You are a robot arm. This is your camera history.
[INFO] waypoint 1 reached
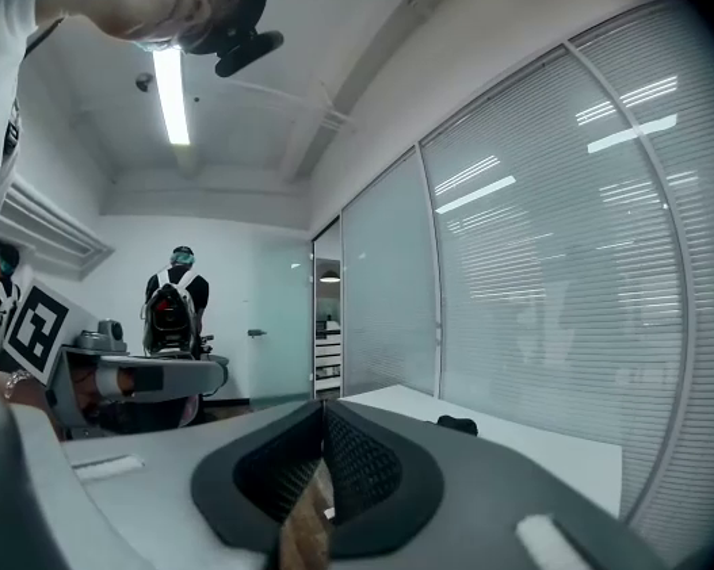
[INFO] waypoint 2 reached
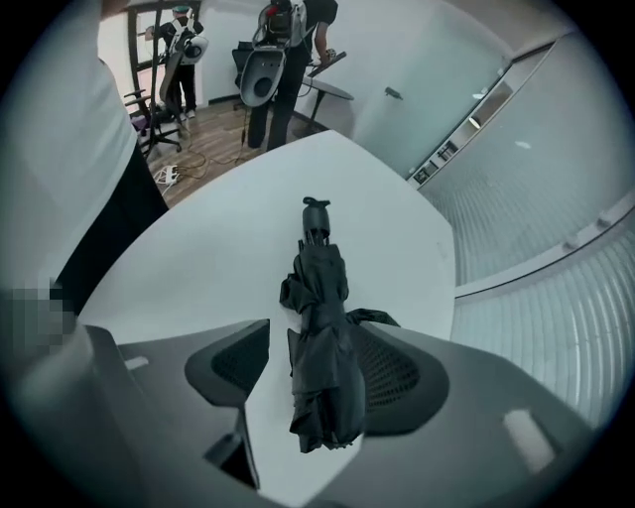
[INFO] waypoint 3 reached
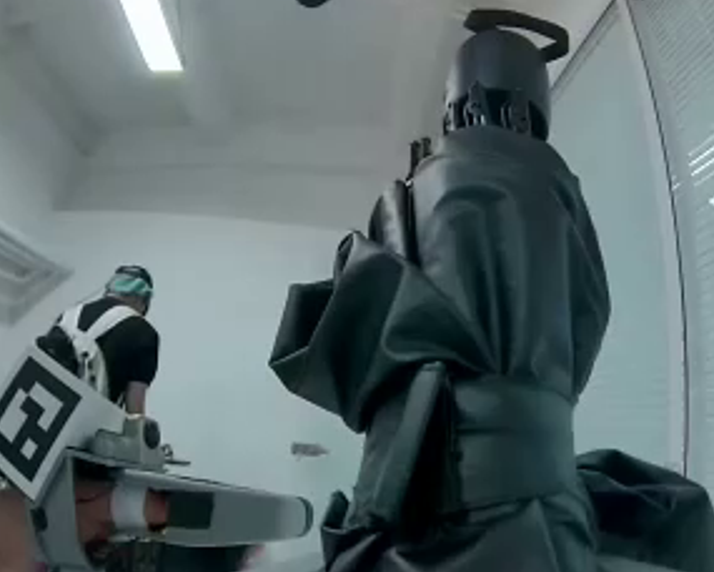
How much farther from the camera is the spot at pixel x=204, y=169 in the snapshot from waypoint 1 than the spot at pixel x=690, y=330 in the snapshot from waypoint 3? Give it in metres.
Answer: 1.98 m
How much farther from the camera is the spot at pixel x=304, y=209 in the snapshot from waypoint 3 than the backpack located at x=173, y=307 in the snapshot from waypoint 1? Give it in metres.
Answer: 2.02 m
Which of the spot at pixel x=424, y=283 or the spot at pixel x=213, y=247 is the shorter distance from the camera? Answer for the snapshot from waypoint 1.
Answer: the spot at pixel x=424, y=283
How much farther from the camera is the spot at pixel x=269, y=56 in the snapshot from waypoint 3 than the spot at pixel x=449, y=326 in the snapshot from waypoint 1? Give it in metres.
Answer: 1.69 m
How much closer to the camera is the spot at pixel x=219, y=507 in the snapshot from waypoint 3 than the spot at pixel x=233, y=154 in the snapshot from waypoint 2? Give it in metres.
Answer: 1.09 m
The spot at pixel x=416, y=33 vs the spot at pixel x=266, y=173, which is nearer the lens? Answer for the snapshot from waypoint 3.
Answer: the spot at pixel x=416, y=33
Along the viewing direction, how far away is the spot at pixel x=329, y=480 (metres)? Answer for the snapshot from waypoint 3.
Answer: about 2.27 m
